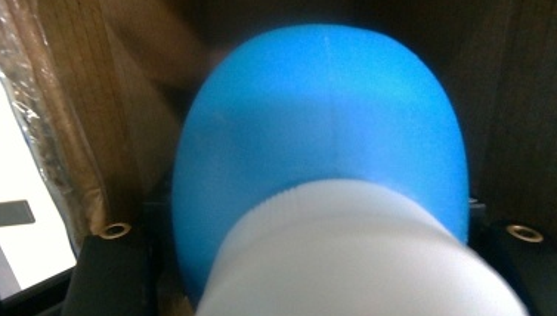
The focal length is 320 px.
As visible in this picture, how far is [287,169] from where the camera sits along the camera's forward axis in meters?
0.074

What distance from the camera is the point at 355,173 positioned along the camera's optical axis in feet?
0.244

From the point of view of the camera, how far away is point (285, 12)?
194 mm

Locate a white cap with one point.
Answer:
(355, 266)

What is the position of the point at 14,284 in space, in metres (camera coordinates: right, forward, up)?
(-0.245, 0.284, -0.117)

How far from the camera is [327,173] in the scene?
7.4 centimetres

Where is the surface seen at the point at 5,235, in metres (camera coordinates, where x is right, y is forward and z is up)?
(-0.231, 0.260, -0.066)

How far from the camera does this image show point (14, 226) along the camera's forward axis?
0.839 ft

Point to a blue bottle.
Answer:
[322, 143]

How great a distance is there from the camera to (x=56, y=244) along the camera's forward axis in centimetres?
25.7

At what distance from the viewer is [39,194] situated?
24.5cm

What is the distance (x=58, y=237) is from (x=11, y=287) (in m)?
0.093

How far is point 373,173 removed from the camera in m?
0.075
